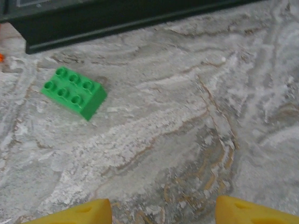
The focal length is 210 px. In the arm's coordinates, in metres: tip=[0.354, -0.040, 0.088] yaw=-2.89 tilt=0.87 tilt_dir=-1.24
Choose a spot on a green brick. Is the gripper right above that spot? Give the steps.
Green brick: pixel (73, 92)
Going straight down, the gripper lands at: (172, 213)
Offset right in the picture ≈ -0.083 m
Offset up in the picture ≈ 0.100 m
Picture right, in the arm's axes = (cos(yaw), sin(yaw)) = (cos(-2.89), sin(-2.89)) = (-0.969, -0.249)
Picture up, in the arm's axes = (-sin(yaw), cos(yaw)) = (0.249, -0.969)
Move = offset right * picture right + offset up * picture up = -0.083 * (-0.969, -0.249) + 0.100 * (0.249, -0.969) = (0.105, -0.076) m
Target = tip + move = (0.354, -0.040) + (0.105, -0.076) = (0.459, -0.116) m
Distance to move = sqrt(0.105^2 + (-0.076)^2) = 0.130 m
Lined up (within 0.02 m)? 0.130 >= 0.02, so no
